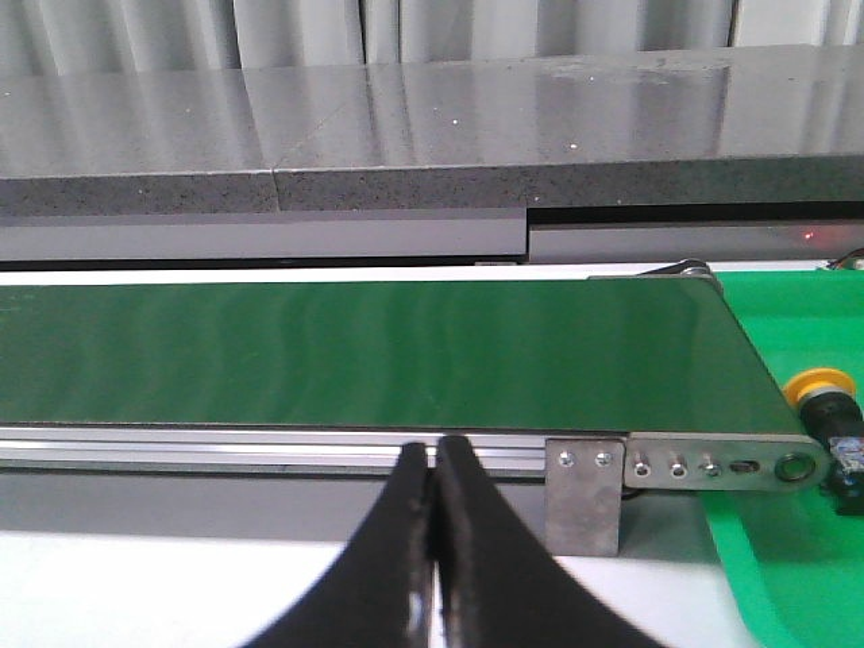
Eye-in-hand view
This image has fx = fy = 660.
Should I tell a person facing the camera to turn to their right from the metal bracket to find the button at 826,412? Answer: no
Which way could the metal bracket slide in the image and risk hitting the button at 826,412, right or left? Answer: right
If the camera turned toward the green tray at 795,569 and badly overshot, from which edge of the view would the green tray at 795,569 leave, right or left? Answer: left
